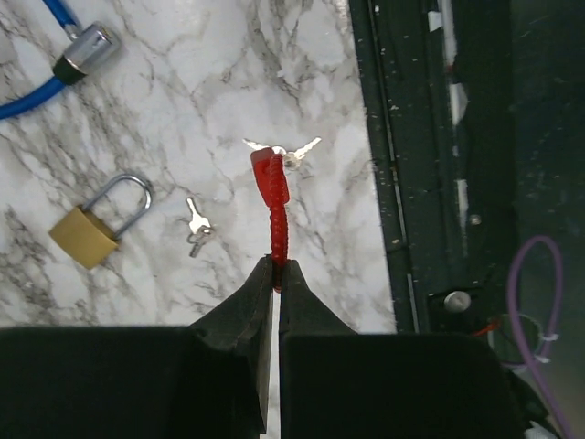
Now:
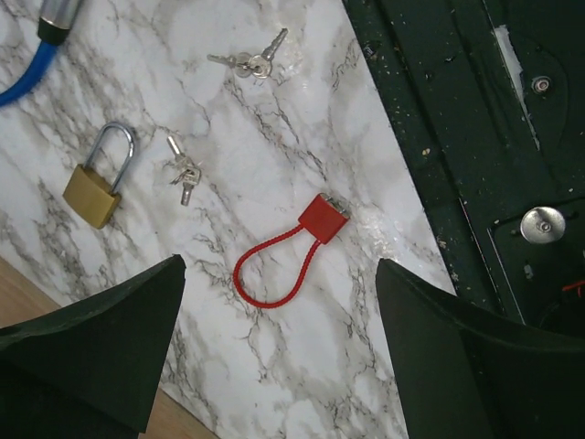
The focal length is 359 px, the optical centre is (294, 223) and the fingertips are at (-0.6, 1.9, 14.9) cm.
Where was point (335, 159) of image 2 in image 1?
[335, 241]
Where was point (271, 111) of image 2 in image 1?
[292, 196]
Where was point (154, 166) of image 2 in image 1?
[166, 219]
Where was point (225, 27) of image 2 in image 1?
[266, 121]
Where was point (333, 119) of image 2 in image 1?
[340, 212]
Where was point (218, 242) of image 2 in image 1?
[219, 290]
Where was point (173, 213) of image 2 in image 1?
[177, 262]
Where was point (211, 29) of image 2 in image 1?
[252, 118]
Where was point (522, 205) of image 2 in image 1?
[447, 287]
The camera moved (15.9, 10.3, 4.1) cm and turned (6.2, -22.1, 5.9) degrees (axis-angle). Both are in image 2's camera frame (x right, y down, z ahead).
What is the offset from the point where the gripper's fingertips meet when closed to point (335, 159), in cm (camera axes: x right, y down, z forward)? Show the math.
Match in image 1: (335, 241)
Lens distortion: small
Without the rotation = (335, 241) rotated by (-6.2, 22.1, -5.9) degrees = (495, 273)
Parallax in x = 495 - 335 = 160 px
Pixels from centre = 495 - 294 = 201 px
Depth = (focal length · move right - pixels from centre · move ahead) / parallax = (359 · 15.9 - 201 · 4.1) / 160 = (5708.1 - 824.1) / 160 = 4884 / 160 = 30.5 cm
Right of the camera = (x - centre x) · depth / focal length = (335 - 294) · 30.5 / 359 = 3.5 cm
Down from the camera = (y - centre y) · depth / focal length = (159 - 223) · 30.5 / 359 = -5.4 cm
Offset = (right, down, depth) - fingertips = (3.5, -5.4, 30.5) - (-0.6, 1.9, 14.9) = (4.1, -7.3, 15.6) cm
Between the fingers? no
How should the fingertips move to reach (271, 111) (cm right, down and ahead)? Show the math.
Match in image 1: (292, 196)
Lens distortion: small
Without the rotation = (292, 196) rotated by (-6.2, 22.1, -5.9) degrees = (436, 228)
Parallax in x = 436 - 271 = 165 px
Pixels from centre = 436 - 294 = 142 px
Depth = (focal length · move right - pixels from centre · move ahead) / parallax = (359 · 15.9 - 142 · 4.1) / 165 = (5708.1 - 582.2) / 165 = 5125.9 / 165 = 31.1 cm
Right of the camera = (x - centre x) · depth / focal length = (271 - 294) · 31.1 / 359 = -2.0 cm
Down from the camera = (y - centre y) · depth / focal length = (111 - 223) · 31.1 / 359 = -9.7 cm
Offset = (right, down, depth) - fingertips = (-2.0, -9.7, 31.1) - (-0.6, 1.9, 14.9) = (-1.4, -11.6, 16.2) cm
Between the fingers? no
